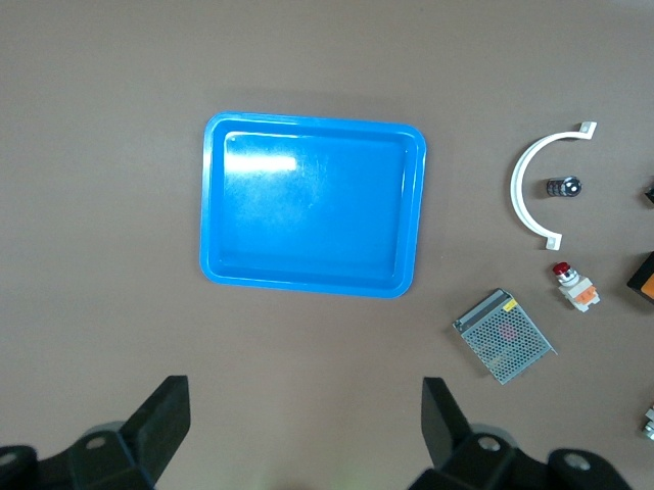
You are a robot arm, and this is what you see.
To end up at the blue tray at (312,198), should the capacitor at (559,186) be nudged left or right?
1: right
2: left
2
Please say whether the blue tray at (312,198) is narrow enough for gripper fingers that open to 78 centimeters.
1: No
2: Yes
2
